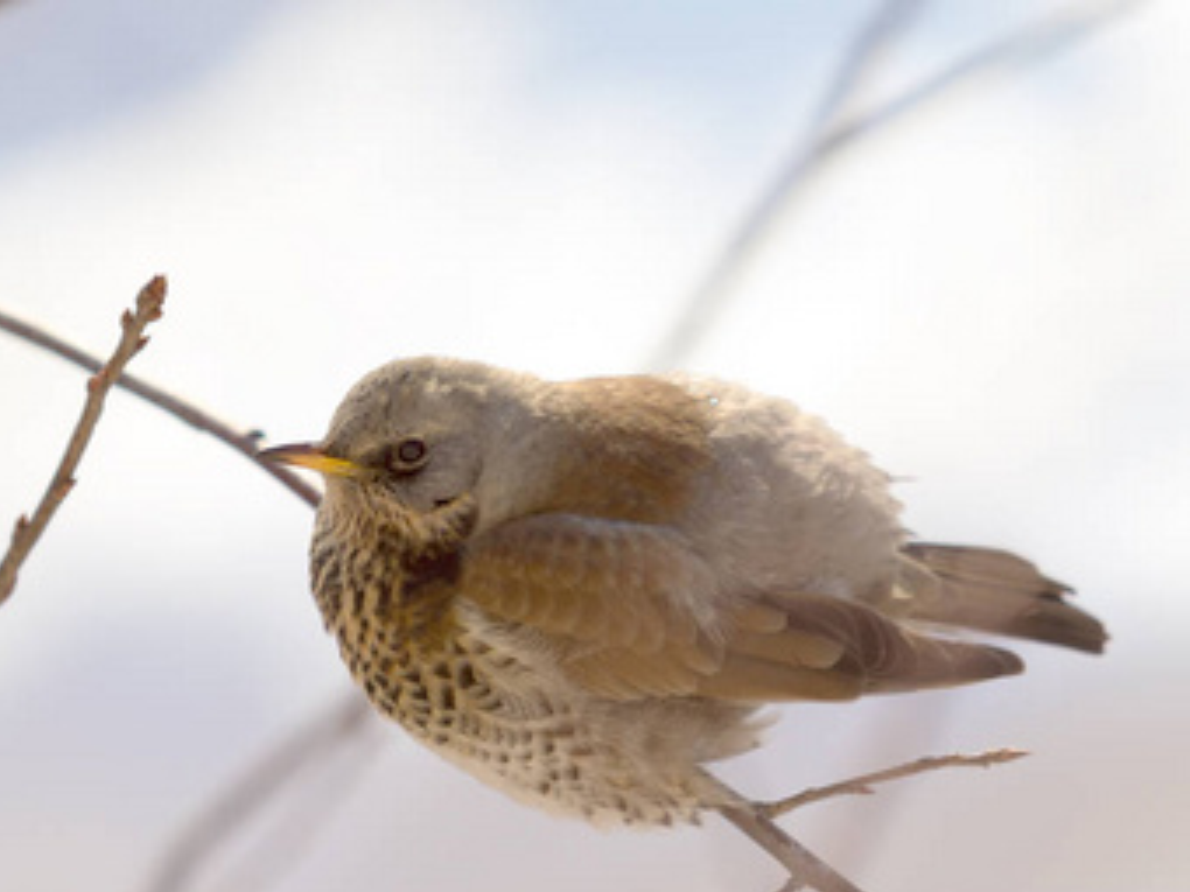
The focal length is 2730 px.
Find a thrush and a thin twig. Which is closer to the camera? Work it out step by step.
Thrush: at (631, 575), depth ≈ 69.9 cm
Thin twig: at (890, 774), depth ≈ 62.8 cm
Comparison: 62.8 < 69.9
Closer to the camera: thin twig
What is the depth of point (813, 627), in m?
0.691
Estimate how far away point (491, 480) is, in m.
0.730
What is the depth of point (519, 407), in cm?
73.0
